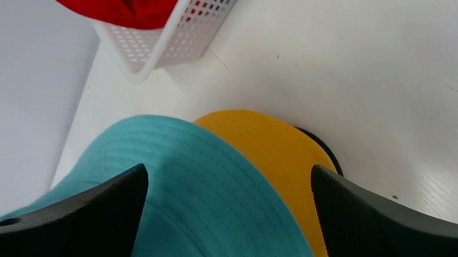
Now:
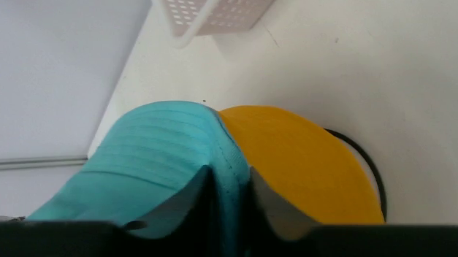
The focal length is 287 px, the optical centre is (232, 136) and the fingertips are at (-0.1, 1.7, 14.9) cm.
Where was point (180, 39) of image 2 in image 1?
[138, 74]
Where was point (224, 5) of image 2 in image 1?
[175, 39]
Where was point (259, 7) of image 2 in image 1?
[206, 37]
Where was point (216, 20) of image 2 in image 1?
[170, 53]
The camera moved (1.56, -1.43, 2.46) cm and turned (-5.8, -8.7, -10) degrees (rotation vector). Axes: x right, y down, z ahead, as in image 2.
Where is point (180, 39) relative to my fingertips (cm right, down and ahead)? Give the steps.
Same point in image 1: (138, 74)
Lens distortion: small
With the camera's turn undone = (138, 74) rotated by (5.8, 8.7, 10) degrees = (197, 34)
Shift in x = 197 − 180 = 17 px
Pixels from centre = 197 − 232 = -35 px
Depth = (focal length × move right − pixels from centre × move ahead) ÷ shift = (287 × 1.56 − (-35) × 2.46) ÷ 17 = (447.72 − (-86.1)) ÷ 17 = 533.82 ÷ 17 = 31.4 cm
Right of the camera = (x − centre x) × depth ÷ focal length = (180 − 232) × 31.4 ÷ 287 = -5.7 cm
Down from the camera = (y − centre y) × depth ÷ focal length = (39 − 136) × 31.4 ÷ 287 = -10.6 cm
Offset = (right, down, depth) − fingertips = (-5.7, -10.6, 31.4) − (-0.1, 1.7, 14.9) = (-5.6, -12.3, 16.5) cm
Between the fingers? no
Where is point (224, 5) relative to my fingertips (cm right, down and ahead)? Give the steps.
Same point in image 1: (175, 39)
Lens distortion: small
With the camera's turn undone = (175, 39) rotated by (5.8, 8.7, 10) degrees = (238, 2)
Shift in x = 238 − 224 = 14 px
Pixels from centre = 238 − 232 = 6 px
Depth = (focal length × move right − pixels from centre × move ahead) ÷ shift = (287 × 1.56 − 6 × 2.46) ÷ 14 = (447.72 − 14.76) ÷ 14 = 432.96 ÷ 14 = 30.9 cm
Right of the camera = (x − centre x) × depth ÷ focal length = (224 − 232) × 30.9 ÷ 287 = -0.9 cm
Down from the camera = (y − centre y) × depth ÷ focal length = (5 − 136) × 30.9 ÷ 287 = -14.1 cm
Offset = (right, down, depth) − fingertips = (-0.9, -14.1, 30.9) − (-0.1, 1.7, 14.9) = (-0.8, -15.8, 16.0) cm
Between the fingers? no
